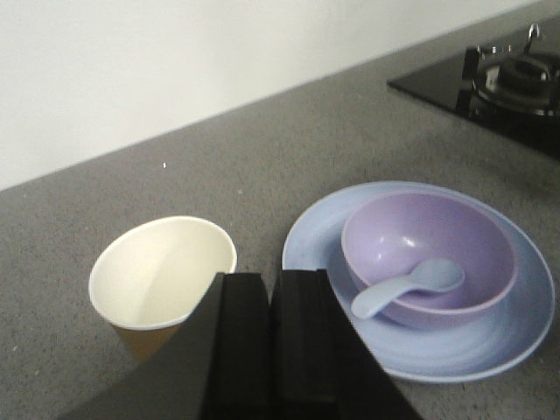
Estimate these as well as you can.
Estimate the camera's range to the surface at column 201, row 97.
Answer:
0.680 m
Measure the surface at column 122, row 331 to the surface at column 181, row 170, straight line.
Answer:
0.358 m
Which is nearer to us in this shot, the surface at column 122, row 331 or the surface at column 452, row 283?
Answer:
the surface at column 122, row 331
What depth would a depth sensor at the camera report for the surface at column 502, row 399?
Answer:
0.312 m
Find the depth of the surface at column 215, row 359.
Answer:
0.079 m
what is distance between the surface at column 18, row 302 and the surface at column 452, row 283
Answer:
0.406 m
Judging from the image, how far is the surface at column 215, row 359 from the surface at column 201, row 97?
Answer:
0.635 m
